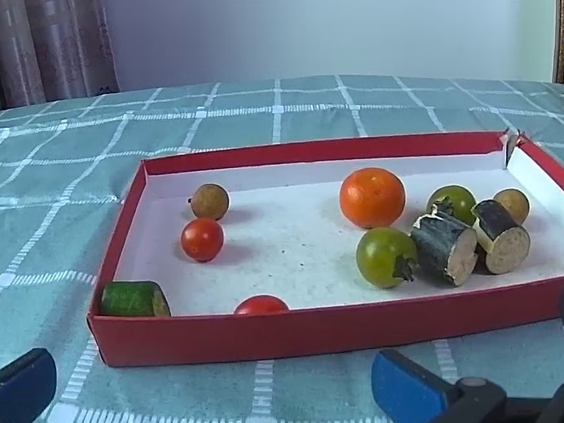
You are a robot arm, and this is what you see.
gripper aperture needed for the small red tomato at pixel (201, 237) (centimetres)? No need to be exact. Probably around 3 centimetres.
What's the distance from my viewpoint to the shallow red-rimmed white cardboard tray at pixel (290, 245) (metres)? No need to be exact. I'd estimate 0.30 metres.
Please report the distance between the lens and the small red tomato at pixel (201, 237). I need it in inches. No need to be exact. About 11 inches from the camera.
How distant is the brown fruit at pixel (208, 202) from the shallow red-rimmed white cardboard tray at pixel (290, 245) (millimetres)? My estimate is 65 millimetres.
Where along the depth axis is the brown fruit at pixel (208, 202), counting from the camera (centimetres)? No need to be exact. 33 centimetres or so.
